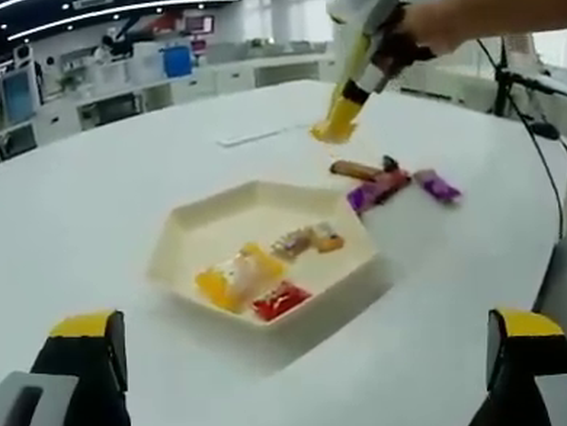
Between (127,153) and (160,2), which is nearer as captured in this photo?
(127,153)

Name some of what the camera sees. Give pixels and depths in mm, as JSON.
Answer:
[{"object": "hexagonal tray", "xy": [185, 239], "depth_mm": 335}]

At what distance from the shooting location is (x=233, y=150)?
0.599 m

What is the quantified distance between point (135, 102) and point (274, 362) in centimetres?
355.2

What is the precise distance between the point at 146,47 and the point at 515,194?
265.9cm

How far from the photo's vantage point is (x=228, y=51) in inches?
147.62

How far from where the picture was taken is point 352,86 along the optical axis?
1.085 ft

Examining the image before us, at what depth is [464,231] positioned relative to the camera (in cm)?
32.1

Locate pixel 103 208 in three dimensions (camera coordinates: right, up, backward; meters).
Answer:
(-0.281, 0.001, -0.422)

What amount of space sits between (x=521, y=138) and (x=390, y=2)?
0.589 meters

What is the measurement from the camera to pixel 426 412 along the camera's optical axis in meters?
0.158

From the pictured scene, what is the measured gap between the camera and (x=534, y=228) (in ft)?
0.994

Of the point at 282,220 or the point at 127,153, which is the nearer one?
the point at 282,220

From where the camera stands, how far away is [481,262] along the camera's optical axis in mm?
274

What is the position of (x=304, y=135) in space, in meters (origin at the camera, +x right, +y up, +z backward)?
(0.045, 0.167, -0.652)

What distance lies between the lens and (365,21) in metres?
0.279

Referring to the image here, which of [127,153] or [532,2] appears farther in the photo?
[127,153]

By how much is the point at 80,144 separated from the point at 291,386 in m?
0.897
